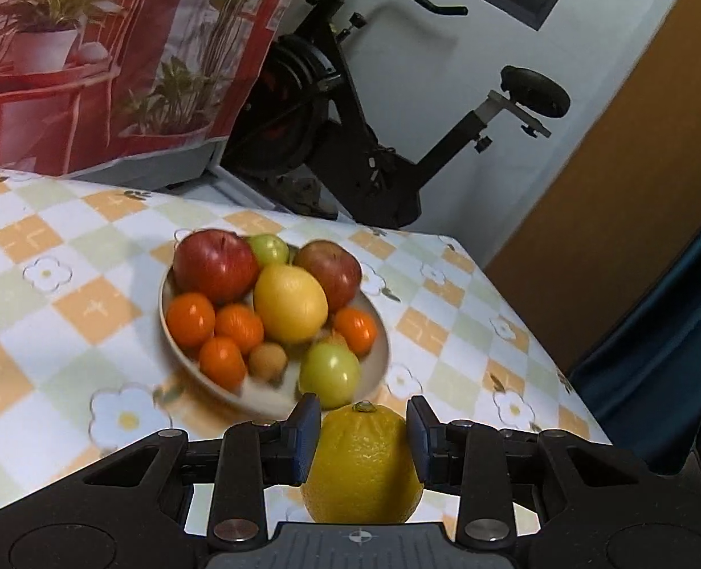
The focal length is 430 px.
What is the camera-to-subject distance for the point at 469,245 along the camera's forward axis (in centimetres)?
151.0

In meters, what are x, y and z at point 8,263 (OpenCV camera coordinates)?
(-0.280, -0.021, 0.265)

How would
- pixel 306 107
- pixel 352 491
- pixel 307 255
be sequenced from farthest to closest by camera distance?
pixel 306 107 > pixel 307 255 > pixel 352 491

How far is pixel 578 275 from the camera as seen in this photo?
818 mm

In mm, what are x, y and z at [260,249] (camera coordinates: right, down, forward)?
(-77, -30, 359)

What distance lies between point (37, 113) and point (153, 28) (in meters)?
0.313

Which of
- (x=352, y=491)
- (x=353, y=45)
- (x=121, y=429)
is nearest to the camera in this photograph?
(x=352, y=491)

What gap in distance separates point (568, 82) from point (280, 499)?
4.613ft

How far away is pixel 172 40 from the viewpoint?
81.4cm

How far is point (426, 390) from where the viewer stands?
0.379 metres

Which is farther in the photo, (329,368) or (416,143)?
(416,143)

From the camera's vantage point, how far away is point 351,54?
140.1 cm

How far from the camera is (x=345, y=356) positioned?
30.0 cm

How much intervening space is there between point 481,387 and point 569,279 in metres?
0.544

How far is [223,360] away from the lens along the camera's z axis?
0.873 ft

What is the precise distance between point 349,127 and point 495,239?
0.652 meters

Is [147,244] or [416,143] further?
[416,143]

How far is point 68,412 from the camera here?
216 mm

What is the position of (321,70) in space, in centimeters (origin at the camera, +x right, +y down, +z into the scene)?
(-8.9, -64.5, 116.9)

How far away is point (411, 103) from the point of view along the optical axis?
1381 mm

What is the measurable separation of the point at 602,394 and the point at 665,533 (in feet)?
3.171

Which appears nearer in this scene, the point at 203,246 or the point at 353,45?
the point at 203,246

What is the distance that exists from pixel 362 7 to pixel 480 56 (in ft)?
1.536
